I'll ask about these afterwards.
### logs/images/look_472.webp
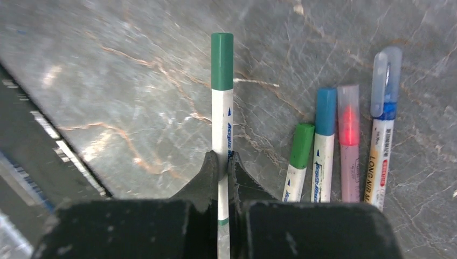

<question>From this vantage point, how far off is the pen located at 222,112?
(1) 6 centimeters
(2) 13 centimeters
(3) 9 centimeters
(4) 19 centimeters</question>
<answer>2</answer>
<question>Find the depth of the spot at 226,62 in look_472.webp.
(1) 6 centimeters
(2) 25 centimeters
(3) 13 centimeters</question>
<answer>3</answer>
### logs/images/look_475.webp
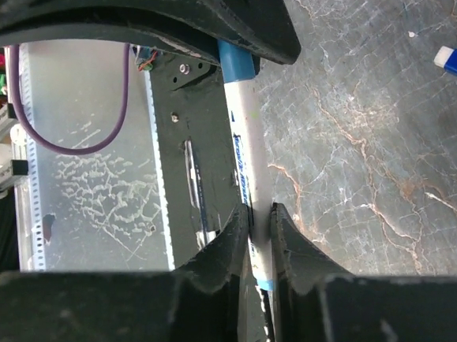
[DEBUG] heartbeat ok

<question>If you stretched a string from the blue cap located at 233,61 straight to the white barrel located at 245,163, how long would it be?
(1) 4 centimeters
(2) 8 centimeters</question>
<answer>1</answer>
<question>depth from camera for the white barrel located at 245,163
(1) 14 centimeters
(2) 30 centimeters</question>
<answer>1</answer>
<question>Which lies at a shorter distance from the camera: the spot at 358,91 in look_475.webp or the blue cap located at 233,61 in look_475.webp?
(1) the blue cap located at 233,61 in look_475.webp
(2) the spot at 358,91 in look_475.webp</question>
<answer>1</answer>
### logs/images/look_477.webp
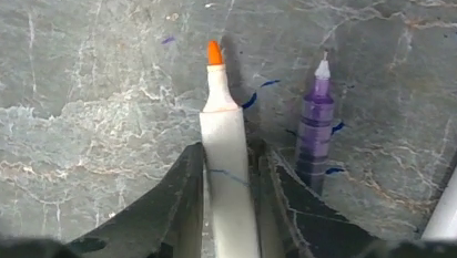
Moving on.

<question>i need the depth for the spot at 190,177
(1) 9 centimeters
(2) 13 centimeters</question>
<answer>2</answer>
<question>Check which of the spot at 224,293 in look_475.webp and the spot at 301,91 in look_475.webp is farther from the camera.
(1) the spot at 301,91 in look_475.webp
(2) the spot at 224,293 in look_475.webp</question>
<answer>1</answer>
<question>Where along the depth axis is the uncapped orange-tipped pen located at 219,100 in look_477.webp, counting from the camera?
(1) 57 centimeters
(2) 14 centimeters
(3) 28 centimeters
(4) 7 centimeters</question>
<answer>2</answer>
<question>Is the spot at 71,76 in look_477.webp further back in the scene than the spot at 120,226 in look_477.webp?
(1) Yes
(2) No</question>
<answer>1</answer>
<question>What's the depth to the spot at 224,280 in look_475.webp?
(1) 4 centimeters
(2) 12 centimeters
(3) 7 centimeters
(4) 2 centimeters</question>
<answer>3</answer>
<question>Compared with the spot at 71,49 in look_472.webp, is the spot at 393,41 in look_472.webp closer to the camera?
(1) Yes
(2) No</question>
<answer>1</answer>
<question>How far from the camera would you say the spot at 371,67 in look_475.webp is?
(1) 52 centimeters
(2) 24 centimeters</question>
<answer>2</answer>
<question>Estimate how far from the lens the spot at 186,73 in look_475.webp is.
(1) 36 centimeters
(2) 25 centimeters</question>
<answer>1</answer>
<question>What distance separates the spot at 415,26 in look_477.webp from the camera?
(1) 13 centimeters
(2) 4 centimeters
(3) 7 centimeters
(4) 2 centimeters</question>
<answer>1</answer>
